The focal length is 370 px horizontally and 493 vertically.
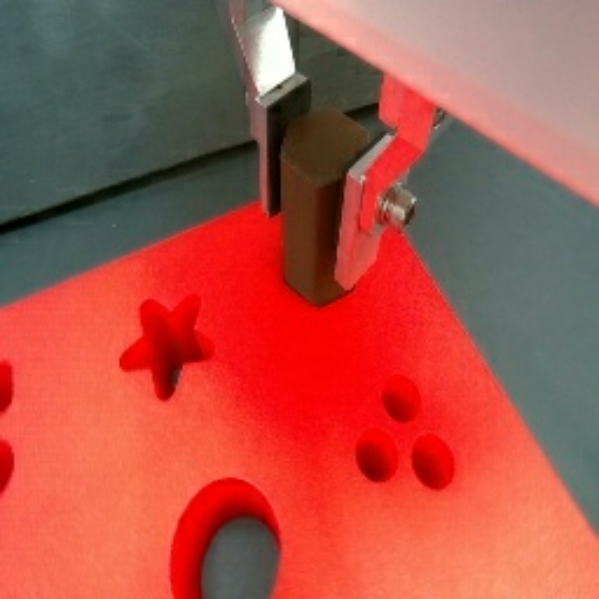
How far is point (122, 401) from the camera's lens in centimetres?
14.0

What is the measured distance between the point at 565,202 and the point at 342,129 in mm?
216

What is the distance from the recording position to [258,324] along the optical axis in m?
0.156

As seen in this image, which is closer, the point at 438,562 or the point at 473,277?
the point at 438,562

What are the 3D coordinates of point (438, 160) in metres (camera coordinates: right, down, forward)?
(0.111, -0.081, 0.276)

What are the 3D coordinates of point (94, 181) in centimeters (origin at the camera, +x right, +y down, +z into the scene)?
(-13.6, -6.2, 25.0)

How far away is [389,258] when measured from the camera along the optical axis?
0.172 meters

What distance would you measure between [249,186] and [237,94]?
0.168 feet

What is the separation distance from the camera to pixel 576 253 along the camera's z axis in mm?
237

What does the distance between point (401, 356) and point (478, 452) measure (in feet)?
0.124

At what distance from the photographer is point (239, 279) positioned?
166 mm

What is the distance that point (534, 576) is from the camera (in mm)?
115

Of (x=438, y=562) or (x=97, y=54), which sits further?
(x=97, y=54)

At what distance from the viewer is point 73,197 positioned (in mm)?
249

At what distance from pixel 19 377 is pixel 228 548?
3.97 inches

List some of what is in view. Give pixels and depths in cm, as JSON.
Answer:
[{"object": "red board", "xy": [293, 387], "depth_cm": 14.3}]

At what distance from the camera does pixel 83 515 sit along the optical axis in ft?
0.400

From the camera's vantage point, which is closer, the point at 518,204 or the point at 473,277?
the point at 473,277
